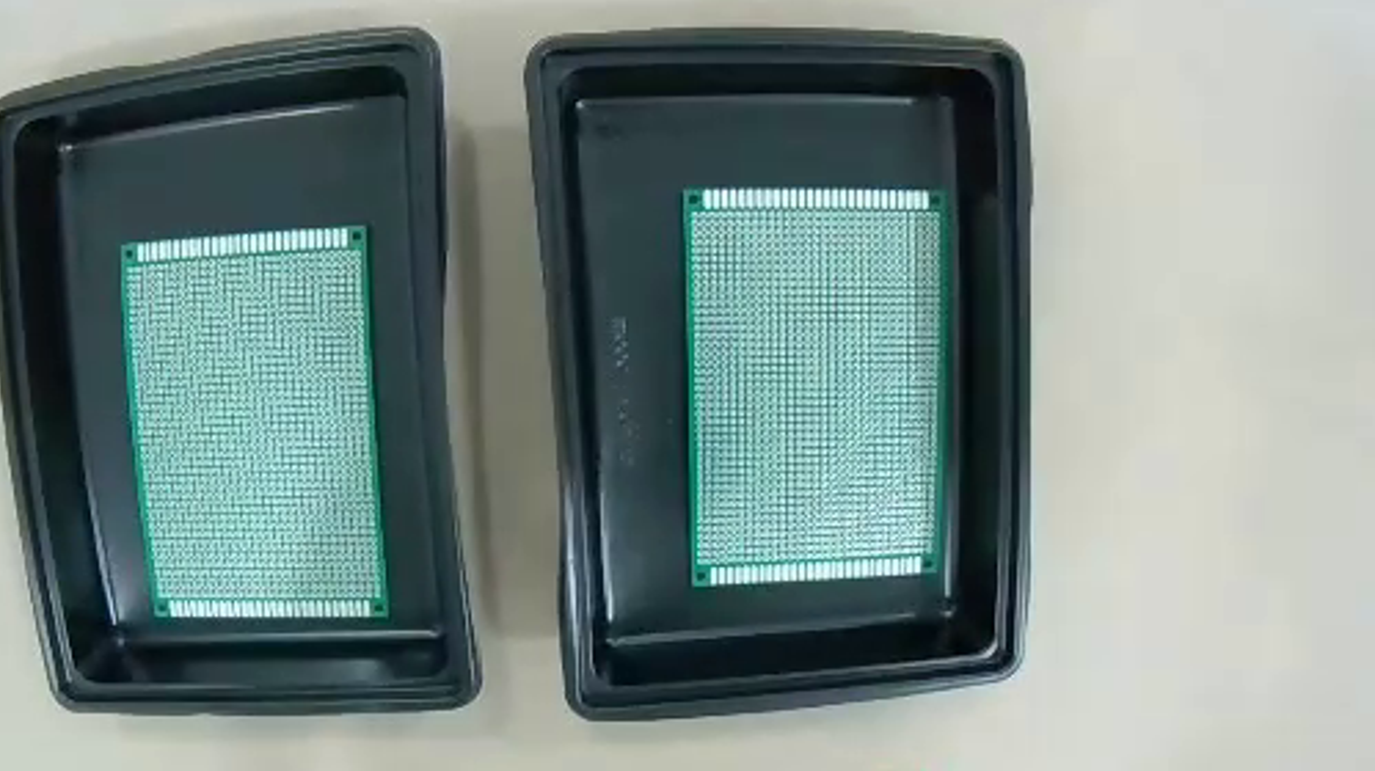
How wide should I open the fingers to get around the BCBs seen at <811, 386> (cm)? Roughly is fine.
8 cm
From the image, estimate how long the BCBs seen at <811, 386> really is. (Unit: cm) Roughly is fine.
12 cm
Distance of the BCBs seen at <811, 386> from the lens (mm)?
294 mm
